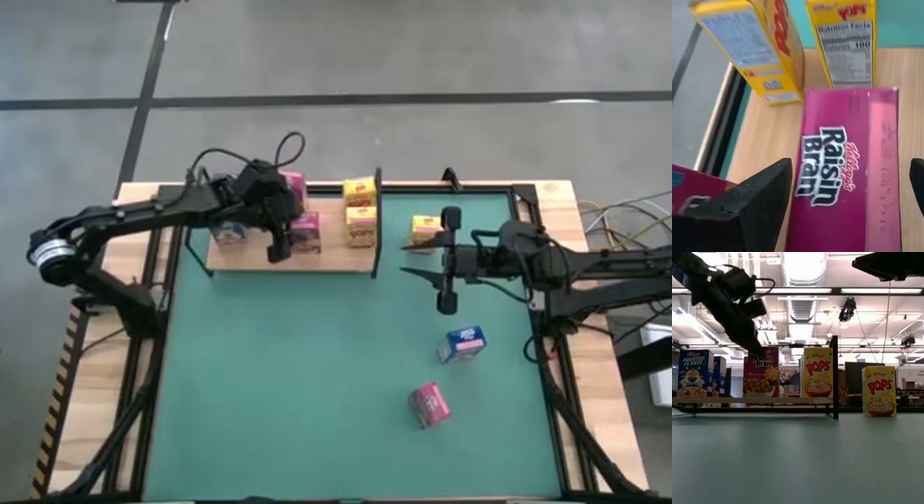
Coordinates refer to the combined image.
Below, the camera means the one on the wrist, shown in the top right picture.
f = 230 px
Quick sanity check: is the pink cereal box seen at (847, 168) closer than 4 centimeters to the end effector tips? yes
